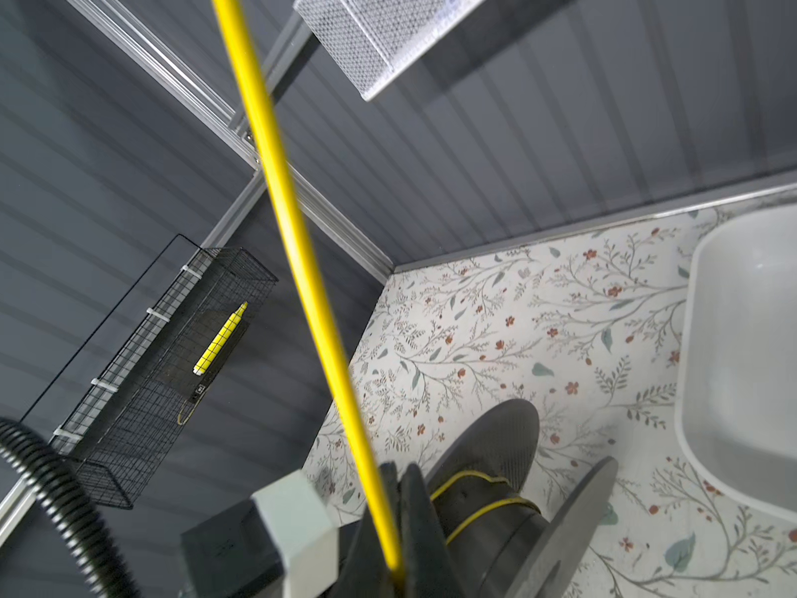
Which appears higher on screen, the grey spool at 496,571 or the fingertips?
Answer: The fingertips are higher in the image.
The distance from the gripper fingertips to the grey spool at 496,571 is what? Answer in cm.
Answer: Around 16.0 cm to the grey spool at 496,571.
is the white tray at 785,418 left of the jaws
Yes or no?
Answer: No
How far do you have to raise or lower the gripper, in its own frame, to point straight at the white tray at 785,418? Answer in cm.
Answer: Go 12.1 cm down.
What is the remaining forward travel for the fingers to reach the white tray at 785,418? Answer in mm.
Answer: Around 135 mm forward.
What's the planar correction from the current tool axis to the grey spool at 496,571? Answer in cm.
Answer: The gripper should go 5.9 cm right and 14.2 cm down.
